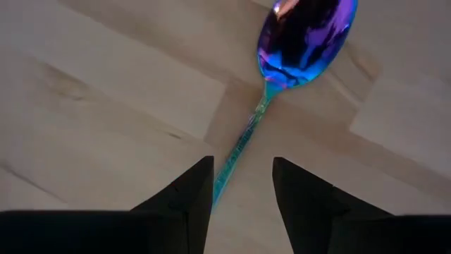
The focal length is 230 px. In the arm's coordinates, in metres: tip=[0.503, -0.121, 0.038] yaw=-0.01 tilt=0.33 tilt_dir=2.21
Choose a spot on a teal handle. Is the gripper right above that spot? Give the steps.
Teal handle: pixel (223, 178)
Where the gripper would land: (255, 154)
Offset right in the image: about -0.021 m
Offset up in the image: about -0.017 m
Image right, in the arm's axes = (cos(yaw), sin(yaw)) = (cos(-0.01), sin(-0.01)) = (1.000, -0.010)
Image up, in the arm's axes = (-sin(yaw), cos(yaw)) = (0.010, 1.000)
Move = offset right * image right + offset up * image up = -0.021 * (1.000, -0.010) + (-0.017) * (0.010, 1.000) = (-0.021, -0.017) m
New position = tip + move = (0.503, -0.121) + (-0.021, -0.017) = (0.482, -0.138) m
Length of the move = sqrt((-0.021)^2 + (-0.017)^2) = 0.027 m
Lined up (within 0.02 m)? 0.027 >= 0.02, so no
